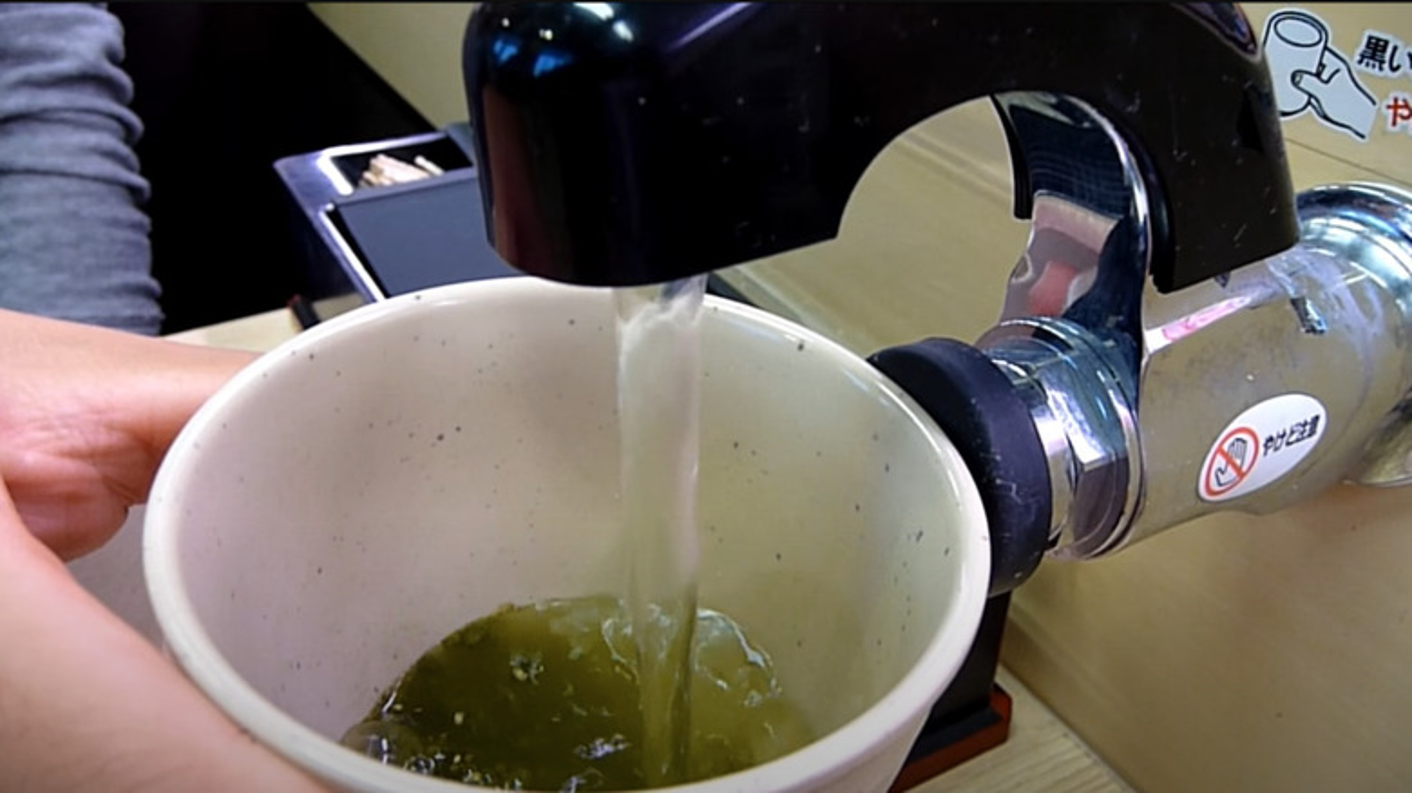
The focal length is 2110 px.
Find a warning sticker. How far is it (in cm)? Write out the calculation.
Pixel: (1262, 446)
Edges: (1199, 493), (1322, 404)
Size in the image = sqrt((1322 - 1199)**2 + (493 - 404)**2) = 152 px
Actual size ~ 2.2 cm
Depth = focal length * actual size / size in the image = 2110 * 2.2 / 152 = 30.5 cm
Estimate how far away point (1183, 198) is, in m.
0.28
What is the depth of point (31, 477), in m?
0.34
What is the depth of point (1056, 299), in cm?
30.7
